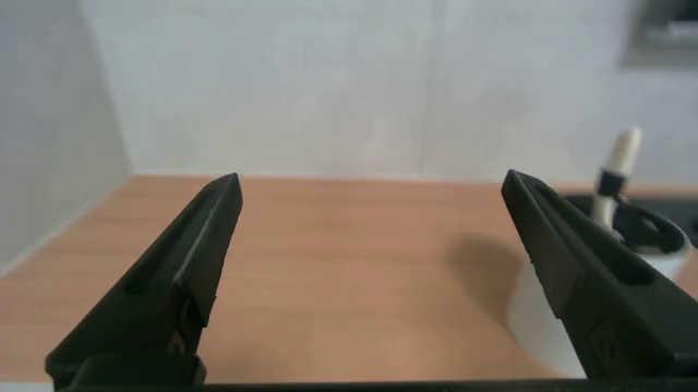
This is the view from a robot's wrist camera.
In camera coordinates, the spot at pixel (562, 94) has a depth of 34.3 in.
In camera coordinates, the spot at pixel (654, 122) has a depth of 35.9 in.
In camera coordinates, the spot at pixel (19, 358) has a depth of 18.2 in.
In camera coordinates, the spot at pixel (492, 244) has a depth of 28.2 in.
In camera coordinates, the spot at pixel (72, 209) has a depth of 30.6 in.
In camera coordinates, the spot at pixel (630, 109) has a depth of 35.1 in.
